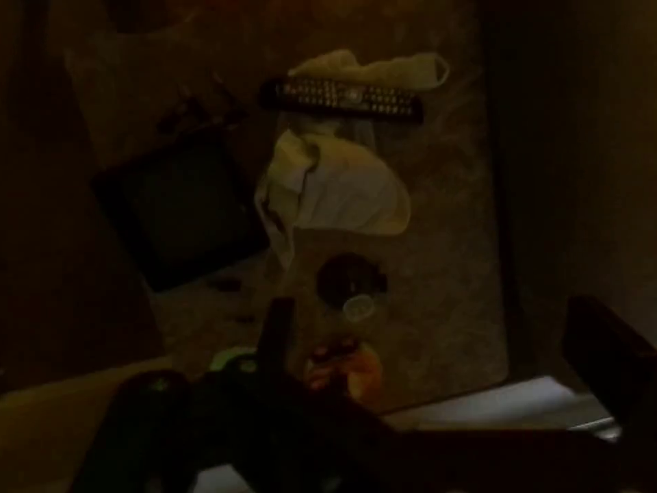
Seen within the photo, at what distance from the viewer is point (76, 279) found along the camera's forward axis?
49.36 inches

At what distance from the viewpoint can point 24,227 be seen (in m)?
1.203

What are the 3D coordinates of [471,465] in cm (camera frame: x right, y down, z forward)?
(2.2, 3.4, 7.8)

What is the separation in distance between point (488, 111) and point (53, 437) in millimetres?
1105

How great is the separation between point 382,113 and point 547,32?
19.8 cm

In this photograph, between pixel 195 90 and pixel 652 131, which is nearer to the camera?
pixel 652 131

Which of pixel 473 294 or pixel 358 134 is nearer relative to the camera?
pixel 358 134

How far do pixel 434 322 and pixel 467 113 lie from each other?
12.91 inches

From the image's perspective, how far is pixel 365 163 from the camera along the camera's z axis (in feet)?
2.084

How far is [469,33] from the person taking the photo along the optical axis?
2.112 feet

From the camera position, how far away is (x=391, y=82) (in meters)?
0.629

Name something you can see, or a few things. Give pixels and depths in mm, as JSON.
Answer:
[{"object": "orange toy", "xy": [356, 369], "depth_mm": 744}, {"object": "dark candle holder", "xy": [342, 278], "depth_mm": 744}, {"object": "black remote", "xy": [342, 99], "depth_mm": 614}, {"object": "black tray", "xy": [185, 213], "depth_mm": 697}, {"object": "white cloth", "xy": [350, 185], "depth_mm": 652}]

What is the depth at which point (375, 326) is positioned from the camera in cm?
79.1

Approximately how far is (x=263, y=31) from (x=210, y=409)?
59.5 centimetres

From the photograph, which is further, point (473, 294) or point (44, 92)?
point (44, 92)

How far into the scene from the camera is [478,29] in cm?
64.2

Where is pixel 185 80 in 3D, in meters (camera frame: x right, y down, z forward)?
(-0.179, -0.207, 0.633)

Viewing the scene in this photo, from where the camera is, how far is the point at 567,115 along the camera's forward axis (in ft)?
1.790
